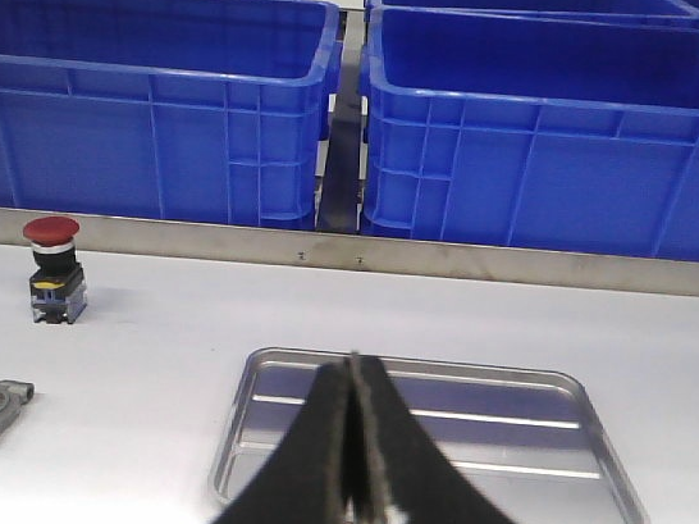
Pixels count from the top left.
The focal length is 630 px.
(1) Find the distance between the point at [72, 136] and the camera.
A) 34.4 in
B) 53.8 in
C) 22.0 in
Solution: C
(2) Find the distance between the point at [80, 28] and the camera.
A) 31.5 in
B) 95.5 in
C) 54.8 in
Solution: A
(3) Find the distance between the point at [115, 256] and the camera.
A) 41.1 in
B) 23.6 in
C) 13.5 in
D) 71.6 in
Solution: B
(4) Find the distance between the point at [339, 486] and the camera.
A) 1.6 in
B) 3.0 in
Solution: B
(5) Find the distance between the point at [589, 440] and the camera.
A) 28.7 in
B) 50.8 in
C) 16.2 in
D) 90.1 in
Solution: C
(6) Find the distance between the point at [122, 345] and the camera.
A) 18.5 in
B) 57.4 in
C) 27.0 in
D) 39.4 in
Solution: A
